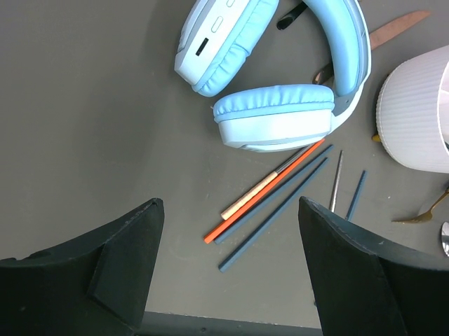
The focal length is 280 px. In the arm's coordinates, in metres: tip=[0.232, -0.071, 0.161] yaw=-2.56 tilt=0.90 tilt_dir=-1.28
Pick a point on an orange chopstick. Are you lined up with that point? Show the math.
Orange chopstick: pixel (215, 232)
Going straight down, the gripper lands at: (183, 183)
Gap right in the picture ~ 0.035 m
Gap up in the picture ~ -0.054 m
Picture right, in the arm's axes = (cos(yaw), sin(yaw)) = (cos(-2.56), sin(-2.56)) = (-0.836, -0.549)
Picture up, in the arm's axes = (-sin(yaw), cos(yaw)) = (0.549, -0.836)
Move = gap right * picture right + gap up * picture up = 0.035 * (-0.836, -0.549) + (-0.054) * (0.549, -0.836) = (-0.059, 0.026) m
Target = tip + move = (0.232, -0.071) + (-0.059, 0.026) = (0.173, -0.045) m
Length of the move = sqrt((-0.059)**2 + 0.026**2) = 0.064 m
Lined up (within 0.02 m)? 0.064 >= 0.02, so no
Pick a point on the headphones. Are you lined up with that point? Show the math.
Headphones: pixel (279, 117)
Going straight down, the gripper lands at: (183, 183)
Gap right in the picture ~ 0.062 m
Gap up in the picture ~ 0.058 m
Picture right, in the arm's axes = (cos(yaw), sin(yaw)) = (cos(-2.56), sin(-2.56)) = (-0.836, -0.549)
Picture up, in the arm's axes = (-sin(yaw), cos(yaw)) = (0.549, -0.836)
Move = gap right * picture right + gap up * picture up = 0.062 * (-0.836, -0.549) + 0.058 * (0.549, -0.836) = (-0.020, -0.083) m
Target = tip + move = (0.232, -0.071) + (-0.020, -0.083) = (0.212, -0.154) m
Length of the move = sqrt((-0.020)**2 + (-0.083)**2) = 0.085 m
Lined up (within 0.02 m)? 0.085 >= 0.02, so no
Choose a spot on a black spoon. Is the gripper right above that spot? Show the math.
Black spoon: pixel (292, 15)
Going straight down, the gripper lands at: (183, 183)
Gap right in the picture ~ 0.124 m
Gap up in the picture ~ 0.190 m
Picture right, in the arm's axes = (cos(yaw), sin(yaw)) = (cos(-2.56), sin(-2.56)) = (-0.836, -0.549)
Picture up, in the arm's axes = (-sin(yaw), cos(yaw)) = (0.549, -0.836)
Move = gap right * picture right + gap up * picture up = 0.124 * (-0.836, -0.549) + 0.190 * (0.549, -0.836) = (0.001, -0.227) m
Target = tip + move = (0.232, -0.071) + (0.001, -0.227) = (0.233, -0.298) m
Length of the move = sqrt(0.001**2 + (-0.227)**2) = 0.227 m
Lined up (within 0.02 m)? 0.227 >= 0.02, so no
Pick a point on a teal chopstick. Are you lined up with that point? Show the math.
Teal chopstick: pixel (257, 232)
Going straight down, the gripper lands at: (183, 183)
Gap right in the picture ~ 0.086 m
Gap up in the picture ~ -0.059 m
Picture right, in the arm's axes = (cos(yaw), sin(yaw)) = (cos(-2.56), sin(-2.56)) = (-0.836, -0.549)
Picture up, in the arm's axes = (-sin(yaw), cos(yaw)) = (0.549, -0.836)
Move = gap right * picture right + gap up * picture up = 0.086 * (-0.836, -0.549) + (-0.059) * (0.549, -0.836) = (-0.104, 0.002) m
Target = tip + move = (0.232, -0.071) + (-0.104, 0.002) = (0.128, -0.069) m
Length of the move = sqrt((-0.104)**2 + 0.002**2) = 0.104 m
Lined up (within 0.02 m)? 0.104 >= 0.02, so no
